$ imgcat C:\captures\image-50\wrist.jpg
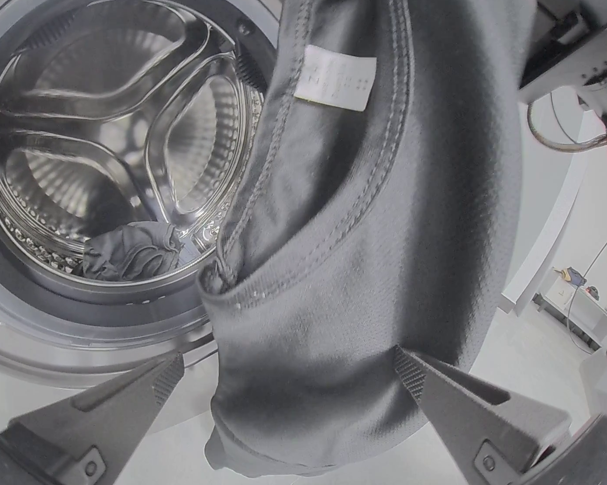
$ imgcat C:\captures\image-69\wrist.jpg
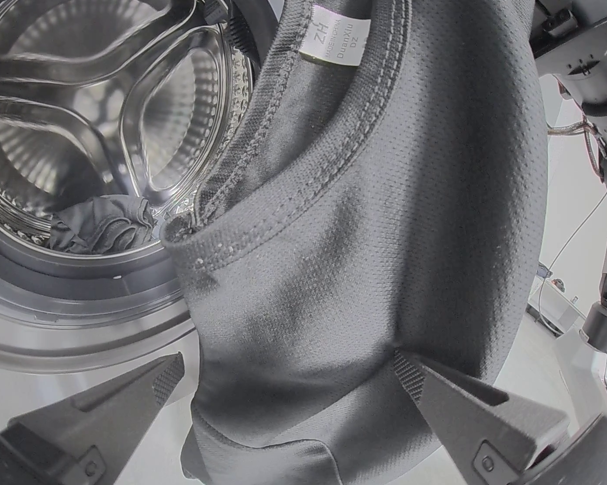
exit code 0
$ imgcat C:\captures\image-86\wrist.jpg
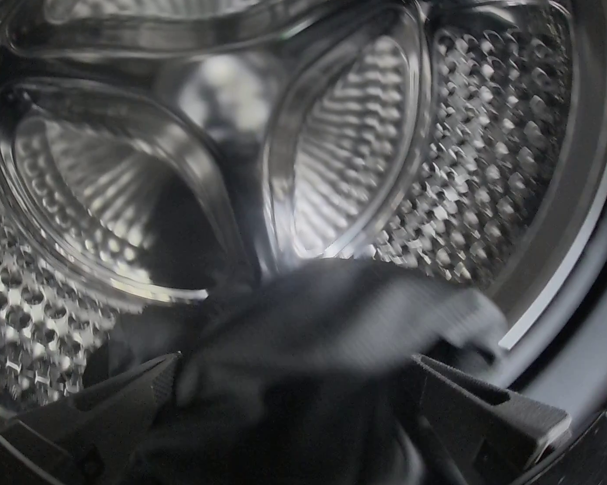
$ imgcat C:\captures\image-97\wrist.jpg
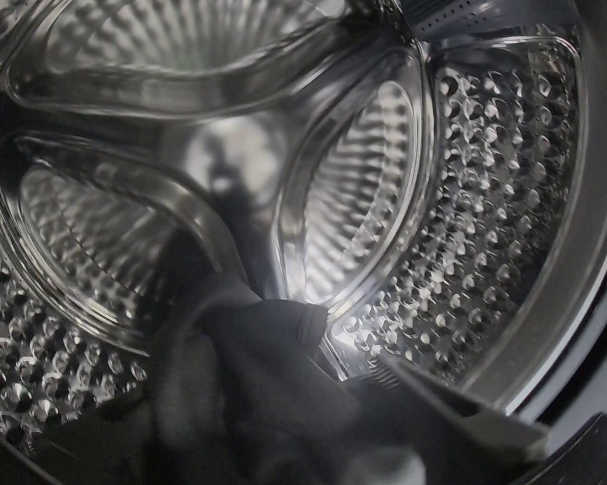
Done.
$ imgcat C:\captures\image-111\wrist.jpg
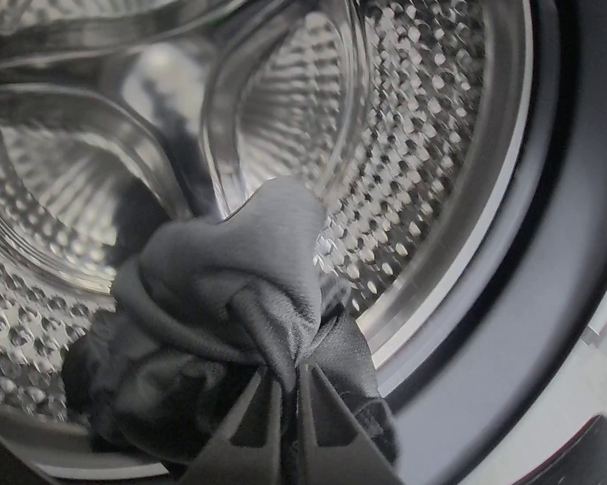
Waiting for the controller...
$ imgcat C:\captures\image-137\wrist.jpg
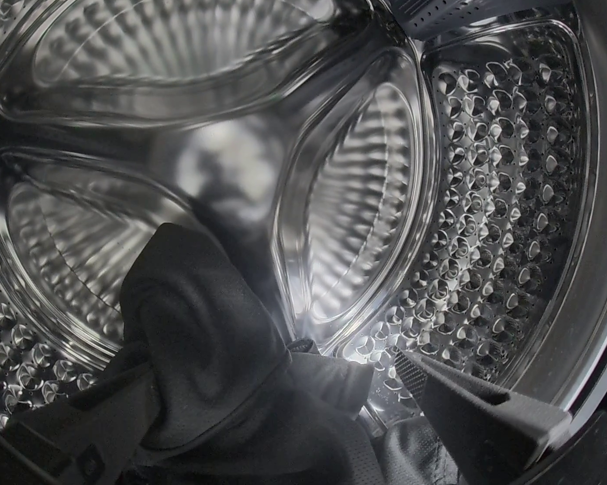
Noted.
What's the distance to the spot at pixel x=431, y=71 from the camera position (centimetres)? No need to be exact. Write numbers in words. twenty centimetres
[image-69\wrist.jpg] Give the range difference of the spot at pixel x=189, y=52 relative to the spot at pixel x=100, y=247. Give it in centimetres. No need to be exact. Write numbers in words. nine centimetres
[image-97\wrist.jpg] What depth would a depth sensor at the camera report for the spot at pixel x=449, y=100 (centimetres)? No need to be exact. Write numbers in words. twenty-one centimetres
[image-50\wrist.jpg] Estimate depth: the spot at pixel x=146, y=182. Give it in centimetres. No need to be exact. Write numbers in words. thirty-six centimetres
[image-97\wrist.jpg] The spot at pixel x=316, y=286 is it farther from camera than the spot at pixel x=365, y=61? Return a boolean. true
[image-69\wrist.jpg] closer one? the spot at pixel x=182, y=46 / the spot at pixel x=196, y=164 the spot at pixel x=182, y=46
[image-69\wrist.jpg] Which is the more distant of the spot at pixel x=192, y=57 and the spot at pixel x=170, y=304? the spot at pixel x=192, y=57
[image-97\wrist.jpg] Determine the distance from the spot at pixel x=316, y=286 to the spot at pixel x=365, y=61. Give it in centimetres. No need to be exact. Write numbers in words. twenty-seven centimetres
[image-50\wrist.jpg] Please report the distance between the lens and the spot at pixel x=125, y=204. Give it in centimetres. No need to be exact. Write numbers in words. thirty-six centimetres
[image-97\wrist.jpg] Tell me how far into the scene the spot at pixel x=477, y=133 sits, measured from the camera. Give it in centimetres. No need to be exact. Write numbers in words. twenty centimetres
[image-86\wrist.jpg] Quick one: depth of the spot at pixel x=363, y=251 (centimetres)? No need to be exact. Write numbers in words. thirty-three centimetres
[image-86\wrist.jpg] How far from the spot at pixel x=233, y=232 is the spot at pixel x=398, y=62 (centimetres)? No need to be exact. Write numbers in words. twenty-eight centimetres
